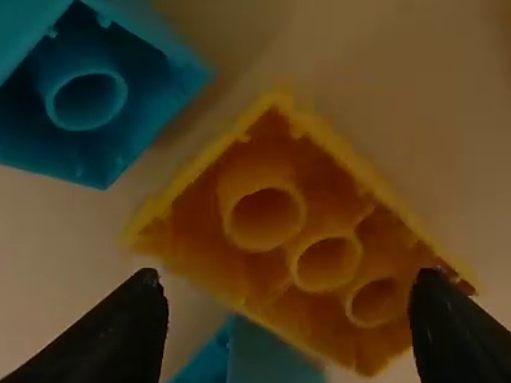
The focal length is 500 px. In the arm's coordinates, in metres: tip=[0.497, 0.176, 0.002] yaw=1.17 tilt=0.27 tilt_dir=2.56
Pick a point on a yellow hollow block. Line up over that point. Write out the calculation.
Yellow hollow block: at (277, 220)
Spot straight below the gripper: (286, 297)
Gap right in the image ≈ -0.002 m
Gap up in the image ≈ 0.017 m
Image right, in the arm's axes = (cos(yaw), sin(yaw)) = (cos(1.17), sin(1.17)) = (0.390, 0.921)
Image up, in the arm's axes = (-sin(yaw), cos(yaw)) = (-0.921, 0.390)
Move = gap right · image right + gap up · image up = -0.002 · (0.390, 0.921) + 0.017 · (-0.921, 0.390) = (-0.016, 0.005) m
Goal = tip + move = (0.497, 0.176) + (-0.016, 0.005) = (0.481, 0.181) m
Distance to move = √((-0.016)² + 0.005²) = 0.017 m
Lined up before the move (within 0.02 m)? 0.017 < 0.02, so yes
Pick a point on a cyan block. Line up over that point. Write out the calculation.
Cyan block: at (55, 72)
Spot straight below the gripper: (286, 297)
Gap right in the image ≈ -0.036 m
Gap up in the image ≈ 0.044 m
Image right, in the arm's axes = (cos(yaw), sin(yaw)) = (cos(1.17), sin(1.17)) = (0.390, 0.921)
Image up, in the arm's axes = (-sin(yaw), cos(yaw)) = (-0.921, 0.390)
Move = gap right · image right + gap up · image up = -0.036 · (0.390, 0.921) + 0.044 · (-0.921, 0.390) = (-0.055, -0.016) m
Goal = tip + move = (0.497, 0.176) + (-0.055, -0.016) = (0.442, 0.160) m
Distance to move = √((-0.055)² + (-0.016)²) = 0.057 m
Lined up before the move (within 0.02 m)? 0.057 ≥ 0.02, so no
